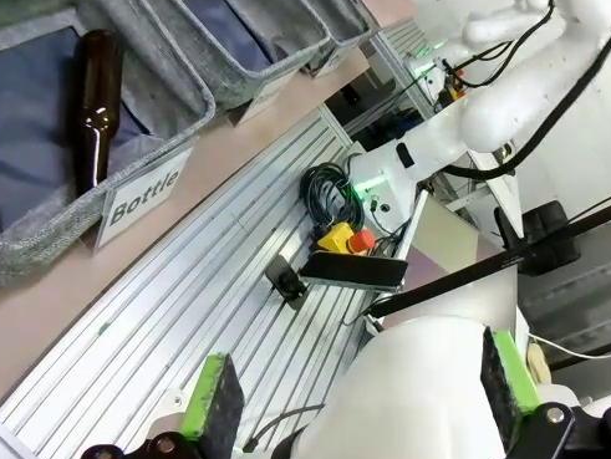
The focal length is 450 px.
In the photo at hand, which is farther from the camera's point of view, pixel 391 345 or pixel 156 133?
pixel 156 133

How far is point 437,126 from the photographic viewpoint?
0.913 meters

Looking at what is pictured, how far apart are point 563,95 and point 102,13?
0.783 m

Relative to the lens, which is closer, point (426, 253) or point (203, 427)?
point (203, 427)

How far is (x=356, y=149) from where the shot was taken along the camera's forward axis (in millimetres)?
1133

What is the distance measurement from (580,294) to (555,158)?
43.91 inches

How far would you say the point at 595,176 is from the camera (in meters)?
3.146

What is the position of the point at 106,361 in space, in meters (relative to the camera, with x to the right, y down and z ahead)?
(-0.231, 0.150, 0.471)

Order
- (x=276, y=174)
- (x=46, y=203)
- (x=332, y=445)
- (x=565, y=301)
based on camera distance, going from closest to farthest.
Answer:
1. (x=332, y=445)
2. (x=46, y=203)
3. (x=276, y=174)
4. (x=565, y=301)

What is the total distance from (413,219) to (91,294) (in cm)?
89.4

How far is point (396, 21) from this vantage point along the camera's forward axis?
205.1 centimetres

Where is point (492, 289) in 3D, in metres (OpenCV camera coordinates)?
(0.485, 0.156, 1.101)

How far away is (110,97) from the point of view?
0.381 metres

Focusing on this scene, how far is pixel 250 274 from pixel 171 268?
0.148 m

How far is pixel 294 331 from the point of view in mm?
724

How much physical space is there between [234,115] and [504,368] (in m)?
0.538

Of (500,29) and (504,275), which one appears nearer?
(504,275)

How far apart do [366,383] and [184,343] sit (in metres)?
0.363

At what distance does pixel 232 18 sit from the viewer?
2.219ft

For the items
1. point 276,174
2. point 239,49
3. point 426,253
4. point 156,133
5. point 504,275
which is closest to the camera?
point 156,133

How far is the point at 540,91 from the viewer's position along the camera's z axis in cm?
74.3

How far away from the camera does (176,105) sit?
461 millimetres

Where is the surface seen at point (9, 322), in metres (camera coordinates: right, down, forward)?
(-0.229, 0.070, 0.290)
